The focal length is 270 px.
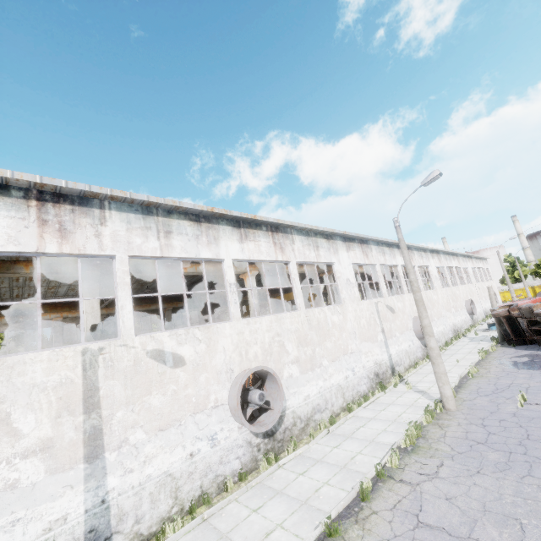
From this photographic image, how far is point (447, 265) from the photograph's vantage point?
112 feet

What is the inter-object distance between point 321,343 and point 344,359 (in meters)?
2.04

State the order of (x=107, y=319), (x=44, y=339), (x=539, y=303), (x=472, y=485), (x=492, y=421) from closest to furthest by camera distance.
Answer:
(x=472, y=485) < (x=492, y=421) < (x=539, y=303) < (x=107, y=319) < (x=44, y=339)

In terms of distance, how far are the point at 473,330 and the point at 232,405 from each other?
107ft

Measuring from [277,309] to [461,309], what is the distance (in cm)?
2371

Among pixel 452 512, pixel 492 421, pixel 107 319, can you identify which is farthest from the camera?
pixel 107 319

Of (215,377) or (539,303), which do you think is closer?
(215,377)

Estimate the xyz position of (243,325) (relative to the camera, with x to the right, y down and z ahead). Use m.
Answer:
(-1.10, 2.24, 11.13)

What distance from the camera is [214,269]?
1437cm

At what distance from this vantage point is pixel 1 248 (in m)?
6.85

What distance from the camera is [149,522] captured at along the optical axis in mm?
7344

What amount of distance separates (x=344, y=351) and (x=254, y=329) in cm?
646

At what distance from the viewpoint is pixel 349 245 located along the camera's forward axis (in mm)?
18781

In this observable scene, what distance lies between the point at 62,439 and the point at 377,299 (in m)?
18.1

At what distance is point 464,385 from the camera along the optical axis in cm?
1431

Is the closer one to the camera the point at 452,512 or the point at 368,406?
the point at 452,512

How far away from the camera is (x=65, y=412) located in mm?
6820

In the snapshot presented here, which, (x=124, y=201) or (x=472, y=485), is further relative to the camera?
(x=124, y=201)

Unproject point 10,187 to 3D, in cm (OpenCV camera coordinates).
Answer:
(-702, -225, 730)

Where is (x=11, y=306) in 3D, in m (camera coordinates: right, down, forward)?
(-19.20, 2.66, 20.05)

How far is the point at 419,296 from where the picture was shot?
497 inches

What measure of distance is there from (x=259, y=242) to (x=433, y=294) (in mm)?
22800

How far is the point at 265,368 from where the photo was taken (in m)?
10.4
